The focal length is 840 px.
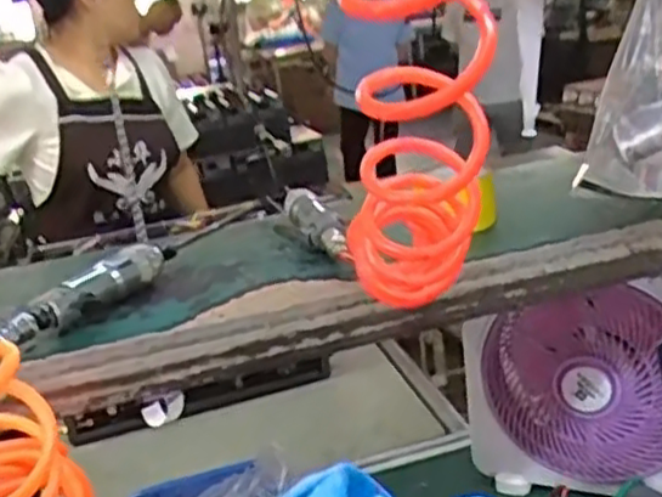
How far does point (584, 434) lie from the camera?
1029 millimetres

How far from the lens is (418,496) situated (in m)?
1.15

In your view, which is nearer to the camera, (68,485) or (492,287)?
(68,485)

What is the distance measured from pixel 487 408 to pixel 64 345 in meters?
0.57

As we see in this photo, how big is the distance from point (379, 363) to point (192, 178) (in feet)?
2.67

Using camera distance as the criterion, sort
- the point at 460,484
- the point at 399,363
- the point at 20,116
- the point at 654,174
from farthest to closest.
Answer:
the point at 20,116
the point at 399,363
the point at 460,484
the point at 654,174

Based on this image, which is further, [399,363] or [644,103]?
[399,363]

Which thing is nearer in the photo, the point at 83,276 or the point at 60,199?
the point at 83,276

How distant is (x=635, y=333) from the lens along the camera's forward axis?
103.1cm

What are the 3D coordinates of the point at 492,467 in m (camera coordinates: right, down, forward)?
(0.219, 0.297, 1.129)

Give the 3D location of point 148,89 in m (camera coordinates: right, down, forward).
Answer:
(-0.440, -0.385, 2.037)

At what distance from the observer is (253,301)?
790mm

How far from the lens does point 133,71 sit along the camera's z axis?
6.570 ft

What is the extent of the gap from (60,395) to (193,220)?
2.764ft

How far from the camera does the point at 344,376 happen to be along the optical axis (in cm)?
154.1

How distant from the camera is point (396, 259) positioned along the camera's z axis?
0.51 m

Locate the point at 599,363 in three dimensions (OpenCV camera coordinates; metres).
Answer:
(0.324, 0.139, 0.997)

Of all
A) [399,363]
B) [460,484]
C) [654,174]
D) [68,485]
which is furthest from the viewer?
[399,363]

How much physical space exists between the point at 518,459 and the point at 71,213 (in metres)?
1.21

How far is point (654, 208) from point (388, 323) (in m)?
0.32

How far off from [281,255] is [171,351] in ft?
0.68

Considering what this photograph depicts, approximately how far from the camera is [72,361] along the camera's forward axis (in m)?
0.73

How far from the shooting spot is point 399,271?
52.6 cm
